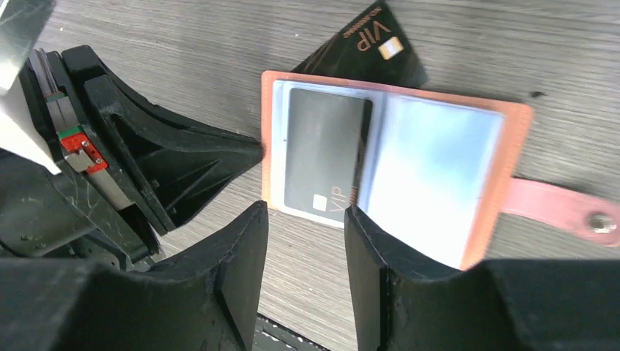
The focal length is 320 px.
Projected onto the approach axis, the distance from the fingertips to the salmon-tan leather-look folding card holder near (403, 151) comes to 50mm.
Horizontally, the salmon-tan leather-look folding card holder is offset from the gripper to the right.
The black credit card near (328, 116) sits 75mm from the gripper's fingertips.
